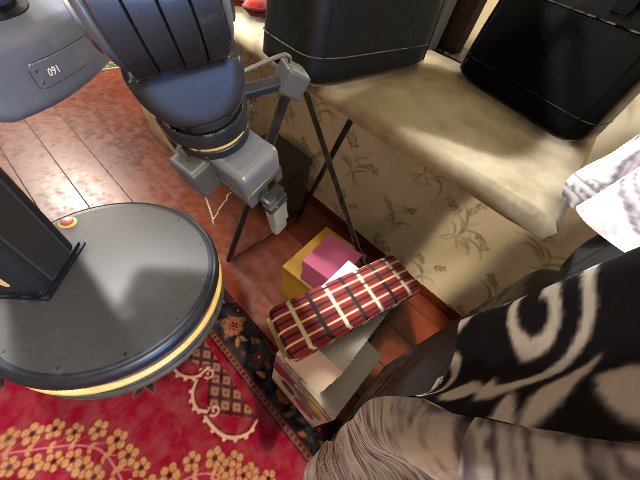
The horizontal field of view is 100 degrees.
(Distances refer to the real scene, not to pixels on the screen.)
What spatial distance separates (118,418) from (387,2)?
1.138 metres

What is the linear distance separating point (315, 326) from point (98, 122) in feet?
6.085

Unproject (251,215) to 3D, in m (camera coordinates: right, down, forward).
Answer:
(-0.338, -0.121, 1.317)

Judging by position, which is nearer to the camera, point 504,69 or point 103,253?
point 504,69

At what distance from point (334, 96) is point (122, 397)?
100.1 centimetres

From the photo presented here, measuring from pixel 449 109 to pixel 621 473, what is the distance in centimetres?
44.2

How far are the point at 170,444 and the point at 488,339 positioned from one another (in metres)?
0.932

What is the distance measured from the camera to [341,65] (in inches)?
14.15

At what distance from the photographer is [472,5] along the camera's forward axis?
0.541 metres

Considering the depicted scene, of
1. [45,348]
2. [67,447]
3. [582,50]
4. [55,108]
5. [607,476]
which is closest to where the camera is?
[607,476]

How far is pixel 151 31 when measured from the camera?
127mm

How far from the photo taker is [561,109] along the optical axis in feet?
1.294

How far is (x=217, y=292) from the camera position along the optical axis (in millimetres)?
868

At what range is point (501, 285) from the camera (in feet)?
3.024

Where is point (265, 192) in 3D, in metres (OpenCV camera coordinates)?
(-0.053, -0.046, 0.261)

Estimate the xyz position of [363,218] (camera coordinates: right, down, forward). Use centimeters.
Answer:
(20.0, -9.9, 122.4)

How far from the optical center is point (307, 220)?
1364 mm

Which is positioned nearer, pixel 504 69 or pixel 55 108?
pixel 504 69

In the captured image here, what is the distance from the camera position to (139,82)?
163 mm

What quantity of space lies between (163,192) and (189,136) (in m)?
1.303

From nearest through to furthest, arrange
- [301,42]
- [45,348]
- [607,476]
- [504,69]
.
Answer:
[607,476] < [301,42] < [504,69] < [45,348]

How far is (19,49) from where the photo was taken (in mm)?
292

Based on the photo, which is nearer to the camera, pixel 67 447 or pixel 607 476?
pixel 607 476
